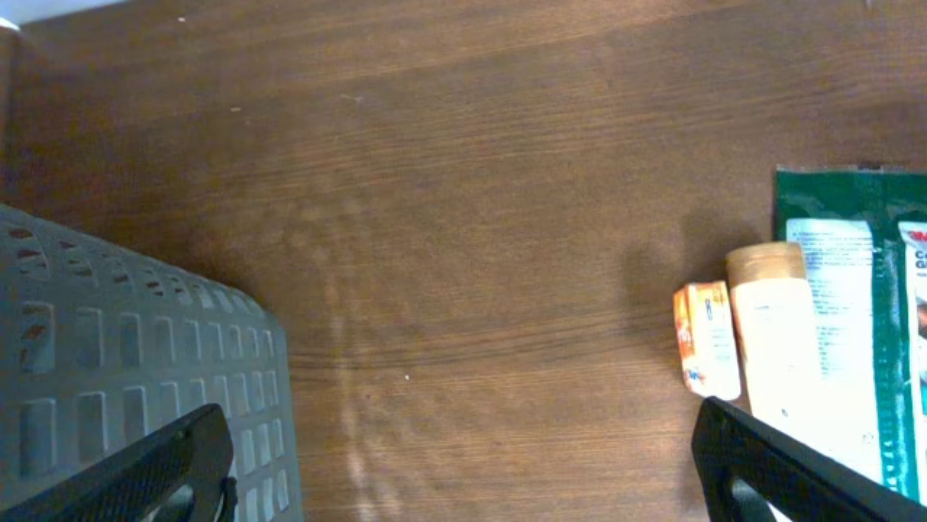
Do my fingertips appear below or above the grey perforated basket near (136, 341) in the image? below
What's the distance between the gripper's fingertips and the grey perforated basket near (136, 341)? ~7.9 inches
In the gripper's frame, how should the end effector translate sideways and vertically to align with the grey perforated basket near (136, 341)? left by 6.1 inches; down by 2.3 inches
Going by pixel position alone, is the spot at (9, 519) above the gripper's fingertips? no
